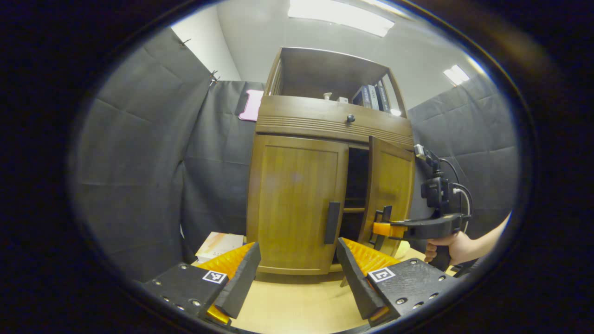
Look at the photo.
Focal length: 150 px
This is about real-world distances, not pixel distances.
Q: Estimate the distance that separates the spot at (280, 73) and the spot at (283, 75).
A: About 14.3 cm.
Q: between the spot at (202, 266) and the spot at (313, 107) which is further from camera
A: The spot at (313, 107).
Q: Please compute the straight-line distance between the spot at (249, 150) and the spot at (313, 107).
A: About 71.2 cm.
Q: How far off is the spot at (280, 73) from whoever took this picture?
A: About 68.2 cm.
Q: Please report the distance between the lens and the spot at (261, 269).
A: About 43.7 cm.
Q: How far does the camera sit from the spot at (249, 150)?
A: About 106.0 cm.
